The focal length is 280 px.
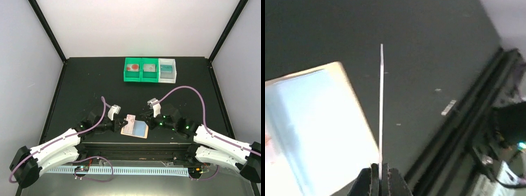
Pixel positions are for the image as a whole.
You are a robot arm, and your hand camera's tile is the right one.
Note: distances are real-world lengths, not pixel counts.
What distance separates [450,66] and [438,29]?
0.06 metres

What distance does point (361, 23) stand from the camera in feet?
1.02

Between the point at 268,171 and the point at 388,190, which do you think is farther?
the point at 268,171

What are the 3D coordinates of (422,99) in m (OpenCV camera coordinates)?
(0.033, 0.001, 0.350)

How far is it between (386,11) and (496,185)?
0.944ft

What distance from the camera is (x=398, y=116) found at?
31.0cm

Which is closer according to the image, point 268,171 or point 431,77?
point 268,171

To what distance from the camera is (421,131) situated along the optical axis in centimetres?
33.2

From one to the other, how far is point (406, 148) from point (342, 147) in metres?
0.09

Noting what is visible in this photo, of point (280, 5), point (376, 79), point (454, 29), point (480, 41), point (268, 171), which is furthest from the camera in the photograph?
point (480, 41)

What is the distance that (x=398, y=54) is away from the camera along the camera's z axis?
0.34 m

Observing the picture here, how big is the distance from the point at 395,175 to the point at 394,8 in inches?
12.44

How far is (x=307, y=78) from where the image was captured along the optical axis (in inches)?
9.22

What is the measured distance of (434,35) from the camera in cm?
42.0

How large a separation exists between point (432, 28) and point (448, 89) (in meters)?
0.10

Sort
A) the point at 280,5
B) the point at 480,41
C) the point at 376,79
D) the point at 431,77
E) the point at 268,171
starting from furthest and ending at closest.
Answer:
1. the point at 480,41
2. the point at 431,77
3. the point at 376,79
4. the point at 280,5
5. the point at 268,171

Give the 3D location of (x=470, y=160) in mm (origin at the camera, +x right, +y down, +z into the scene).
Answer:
(101, 85, 384)

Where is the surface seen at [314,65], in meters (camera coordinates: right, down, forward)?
(-0.075, -0.030, 0.249)

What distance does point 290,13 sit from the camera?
0.25m

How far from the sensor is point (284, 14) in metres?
0.24

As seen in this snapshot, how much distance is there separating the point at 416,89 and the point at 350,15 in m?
0.12

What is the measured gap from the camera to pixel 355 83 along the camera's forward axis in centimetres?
27.8

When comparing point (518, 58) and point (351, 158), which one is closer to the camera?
point (351, 158)
